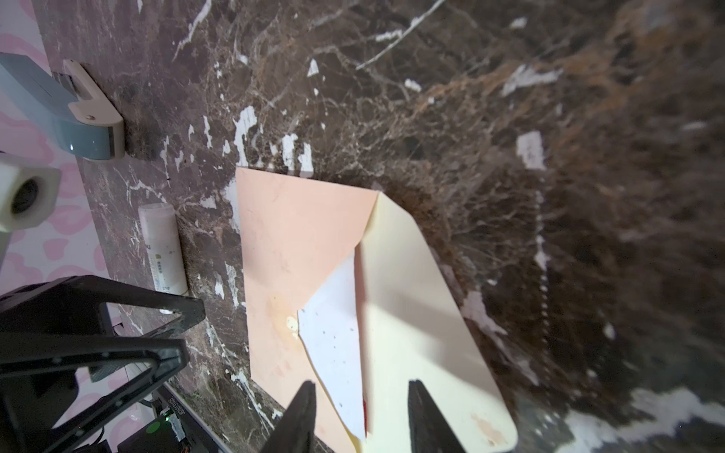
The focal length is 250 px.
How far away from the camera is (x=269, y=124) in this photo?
0.14 m

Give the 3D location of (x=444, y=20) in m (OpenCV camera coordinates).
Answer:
(0.027, -0.064, 0.083)

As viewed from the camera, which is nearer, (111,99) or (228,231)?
(228,231)

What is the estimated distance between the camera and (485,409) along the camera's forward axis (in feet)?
0.34

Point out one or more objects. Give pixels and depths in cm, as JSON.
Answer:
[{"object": "letter", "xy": [333, 325], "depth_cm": 13.9}]

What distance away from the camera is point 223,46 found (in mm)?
148

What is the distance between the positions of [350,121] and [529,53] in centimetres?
6.5

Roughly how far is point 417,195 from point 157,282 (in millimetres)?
256

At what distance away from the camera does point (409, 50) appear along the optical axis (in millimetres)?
92

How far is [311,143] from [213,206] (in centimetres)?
11.4

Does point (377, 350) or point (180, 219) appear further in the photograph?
point (180, 219)

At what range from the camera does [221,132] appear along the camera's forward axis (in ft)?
0.55

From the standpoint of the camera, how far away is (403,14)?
90mm

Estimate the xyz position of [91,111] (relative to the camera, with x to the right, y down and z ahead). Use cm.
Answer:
(-26.0, -10.5, 24.4)

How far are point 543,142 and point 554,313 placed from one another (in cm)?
5.2

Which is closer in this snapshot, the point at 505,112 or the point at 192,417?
the point at 505,112

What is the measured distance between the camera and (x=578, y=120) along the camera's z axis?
0.07 metres

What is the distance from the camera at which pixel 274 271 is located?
162 millimetres
